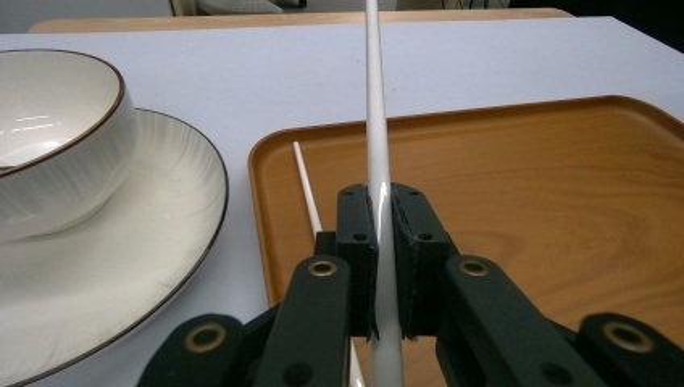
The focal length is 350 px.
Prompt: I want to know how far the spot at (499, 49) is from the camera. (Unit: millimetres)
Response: Estimated at 420 millimetres.

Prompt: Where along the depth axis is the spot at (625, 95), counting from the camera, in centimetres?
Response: Maybe 33.7 centimetres.

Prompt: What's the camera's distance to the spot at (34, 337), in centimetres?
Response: The spot at (34, 337) sits about 15.4 centimetres away.

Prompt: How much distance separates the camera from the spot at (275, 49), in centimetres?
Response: Somewhere near 37.6 centimetres.

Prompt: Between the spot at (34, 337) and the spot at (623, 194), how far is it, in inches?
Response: Around 14.3 inches, point to point.

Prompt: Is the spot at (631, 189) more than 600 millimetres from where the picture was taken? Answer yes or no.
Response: No.

